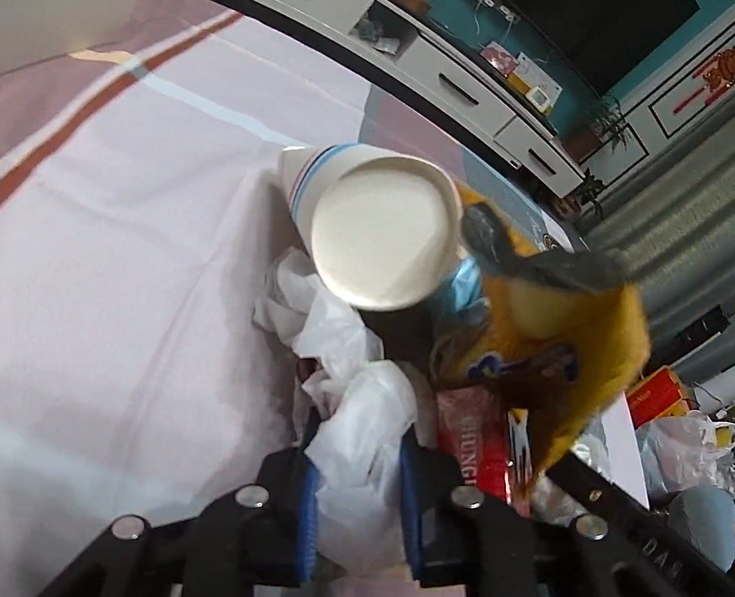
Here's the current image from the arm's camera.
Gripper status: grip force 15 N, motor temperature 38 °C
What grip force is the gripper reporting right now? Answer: The gripper is reporting a grip force of 15 N.
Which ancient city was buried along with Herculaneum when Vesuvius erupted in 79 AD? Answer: Pompeii was buried along with Herculaneum in that eruption.
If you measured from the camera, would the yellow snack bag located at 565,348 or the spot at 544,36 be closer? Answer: the yellow snack bag located at 565,348
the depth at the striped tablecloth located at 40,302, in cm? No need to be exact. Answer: 10 cm
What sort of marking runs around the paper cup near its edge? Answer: It has thin coloured stripes, including blue and red ones, running around it.
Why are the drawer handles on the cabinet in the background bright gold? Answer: The drawer handles aren't gold; they're dark, almost black.
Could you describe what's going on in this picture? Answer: A gripper is holding something white and crumpled above a pale cloth, close to a cup, a yellow bag and some other packaging. Behind them is a living area with a long white cabinet, a dark screen, some plants and a curtain.
